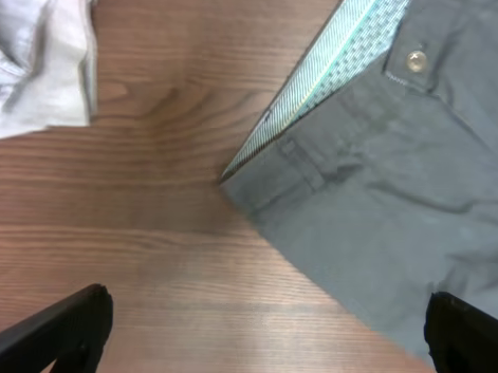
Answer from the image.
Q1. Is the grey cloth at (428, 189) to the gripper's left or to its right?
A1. right

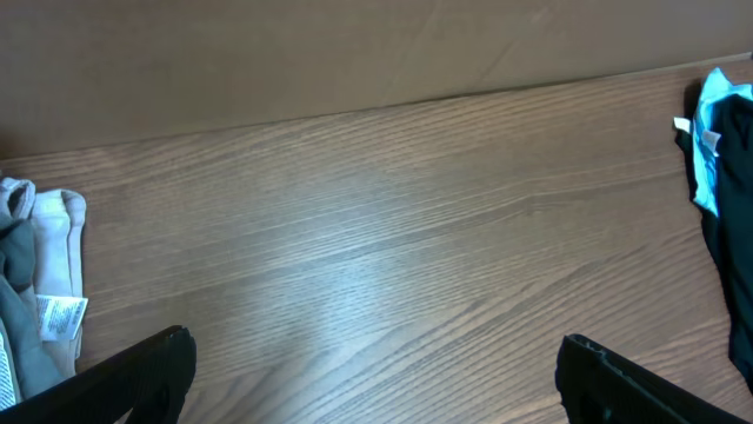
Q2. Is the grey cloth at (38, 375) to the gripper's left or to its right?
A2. left

